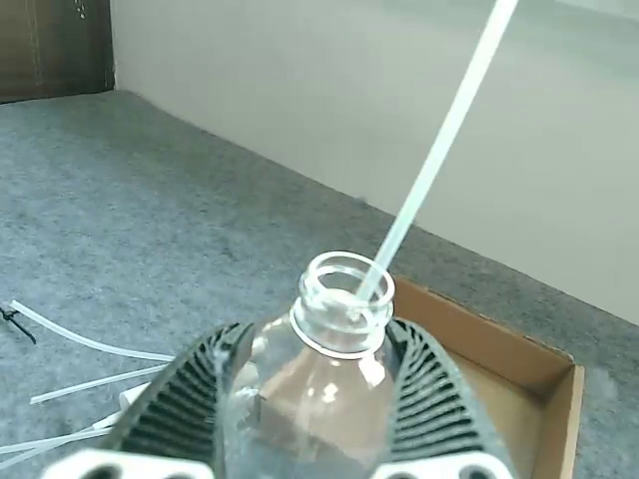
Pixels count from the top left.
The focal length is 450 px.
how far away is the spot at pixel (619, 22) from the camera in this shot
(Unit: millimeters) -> 348 mm.
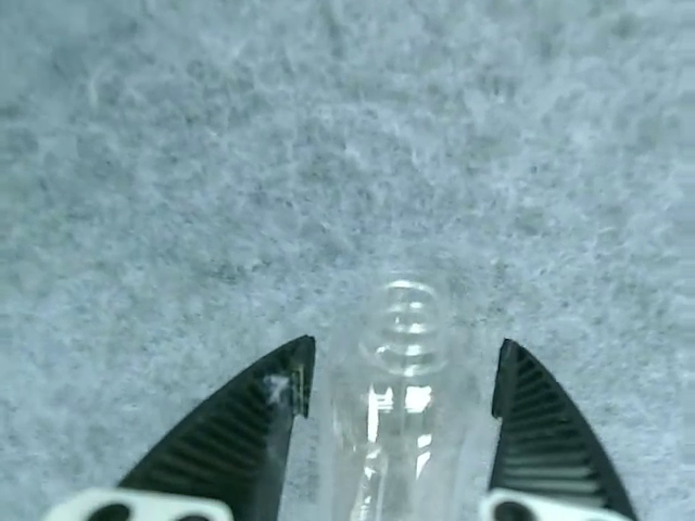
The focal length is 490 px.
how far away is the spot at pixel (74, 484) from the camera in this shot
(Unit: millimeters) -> 179 mm.
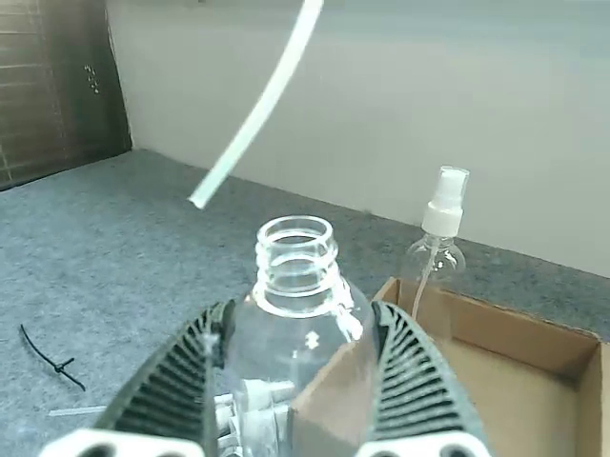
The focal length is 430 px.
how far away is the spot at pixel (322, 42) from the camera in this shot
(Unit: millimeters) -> 483 mm.
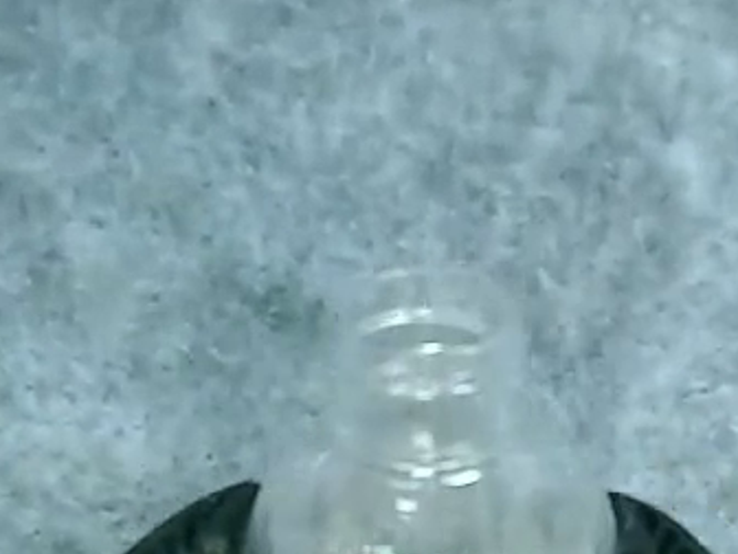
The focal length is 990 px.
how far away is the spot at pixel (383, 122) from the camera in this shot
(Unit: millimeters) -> 109 mm.
